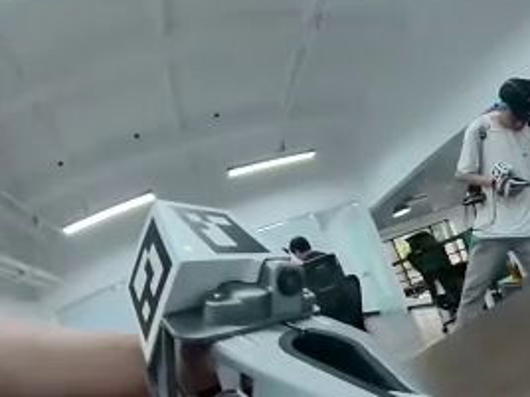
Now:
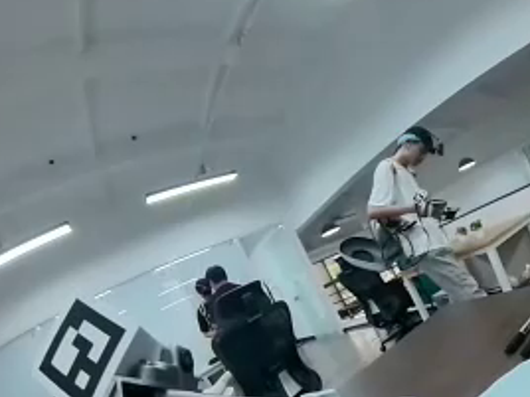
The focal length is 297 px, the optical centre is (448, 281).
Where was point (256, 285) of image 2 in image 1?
[330, 258]
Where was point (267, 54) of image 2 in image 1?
[345, 37]
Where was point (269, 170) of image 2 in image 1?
[346, 150]
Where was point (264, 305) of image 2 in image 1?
[337, 277]
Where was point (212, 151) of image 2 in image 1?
[292, 129]
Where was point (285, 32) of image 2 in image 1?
[362, 16]
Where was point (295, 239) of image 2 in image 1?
[368, 218]
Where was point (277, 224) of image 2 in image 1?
[352, 202]
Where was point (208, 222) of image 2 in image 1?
[286, 197]
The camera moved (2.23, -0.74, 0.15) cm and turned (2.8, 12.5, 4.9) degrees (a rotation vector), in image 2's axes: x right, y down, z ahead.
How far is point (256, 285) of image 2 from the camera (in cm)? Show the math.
In image 1: (330, 258)
Lens distortion: too large to triangulate
Depth ≈ 148.8 cm
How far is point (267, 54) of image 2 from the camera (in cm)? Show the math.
In image 1: (345, 37)
Lens distortion: too large to triangulate
Depth ≈ 254.3 cm
